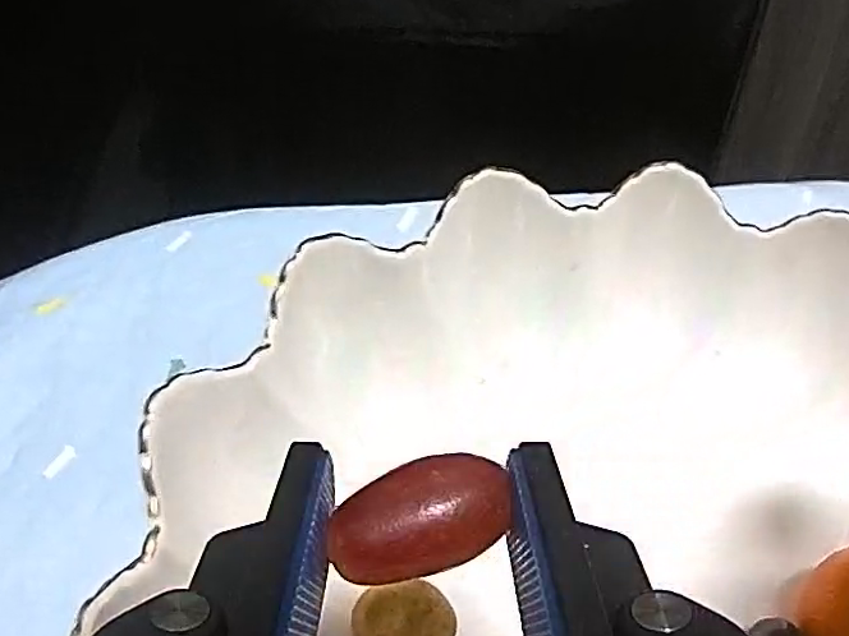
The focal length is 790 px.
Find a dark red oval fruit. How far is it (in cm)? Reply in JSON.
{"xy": [420, 529], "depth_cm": 11.0}
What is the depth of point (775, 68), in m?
0.473
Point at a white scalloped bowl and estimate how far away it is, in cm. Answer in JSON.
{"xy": [683, 318], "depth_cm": 25.6}
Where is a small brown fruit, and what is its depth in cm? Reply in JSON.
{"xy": [405, 623], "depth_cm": 19.2}
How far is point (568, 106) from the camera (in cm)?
49.3
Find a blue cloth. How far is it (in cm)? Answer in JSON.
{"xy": [42, 381], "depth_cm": 26.6}
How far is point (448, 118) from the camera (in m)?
0.497
